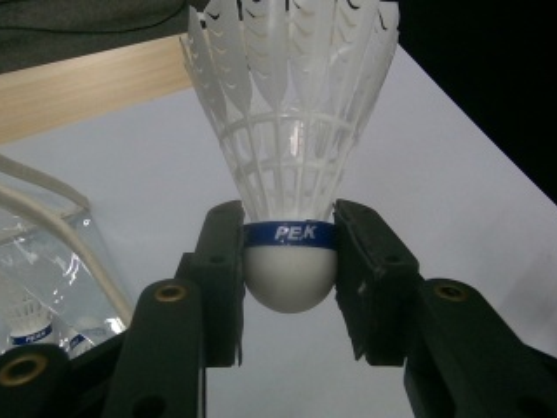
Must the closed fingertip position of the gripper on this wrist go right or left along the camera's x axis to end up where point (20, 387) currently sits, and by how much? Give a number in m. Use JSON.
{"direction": "left", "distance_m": 0.037}

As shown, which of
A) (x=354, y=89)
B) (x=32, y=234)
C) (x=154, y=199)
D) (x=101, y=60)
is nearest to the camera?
(x=354, y=89)

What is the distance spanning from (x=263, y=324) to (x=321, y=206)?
0.256m

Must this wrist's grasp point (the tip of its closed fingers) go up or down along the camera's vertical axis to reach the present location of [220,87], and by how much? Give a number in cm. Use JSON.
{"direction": "up", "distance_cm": 3.7}

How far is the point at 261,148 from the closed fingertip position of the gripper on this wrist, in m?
0.031

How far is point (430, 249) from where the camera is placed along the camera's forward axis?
1.400ft

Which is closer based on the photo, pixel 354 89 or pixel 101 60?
pixel 354 89

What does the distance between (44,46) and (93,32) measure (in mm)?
169

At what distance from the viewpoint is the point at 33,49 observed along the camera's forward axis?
1.152 m

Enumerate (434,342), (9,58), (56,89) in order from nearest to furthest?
(434,342) < (56,89) < (9,58)

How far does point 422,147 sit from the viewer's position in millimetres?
500

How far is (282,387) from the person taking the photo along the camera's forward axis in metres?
0.311

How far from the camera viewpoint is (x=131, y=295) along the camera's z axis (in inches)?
11.98

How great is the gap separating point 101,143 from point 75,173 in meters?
0.040

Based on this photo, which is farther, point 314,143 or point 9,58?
point 9,58

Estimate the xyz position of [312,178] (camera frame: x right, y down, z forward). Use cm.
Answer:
(0.8, -0.7, 9.3)

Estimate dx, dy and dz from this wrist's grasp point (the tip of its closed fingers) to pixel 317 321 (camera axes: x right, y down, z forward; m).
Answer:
(0.033, 0.095, 0.233)

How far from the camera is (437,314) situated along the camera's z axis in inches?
2.59

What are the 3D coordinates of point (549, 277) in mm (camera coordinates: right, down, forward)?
(315, 81, 461)

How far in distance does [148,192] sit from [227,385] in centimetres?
18.4

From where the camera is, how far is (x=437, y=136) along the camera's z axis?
0.518 meters

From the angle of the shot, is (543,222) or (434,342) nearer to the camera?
(434,342)

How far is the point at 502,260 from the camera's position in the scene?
45.2cm

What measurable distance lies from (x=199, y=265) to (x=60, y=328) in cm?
25.6

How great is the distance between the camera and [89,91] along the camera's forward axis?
401 mm

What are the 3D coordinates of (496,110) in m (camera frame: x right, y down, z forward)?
(0.366, -0.166, 0.658)
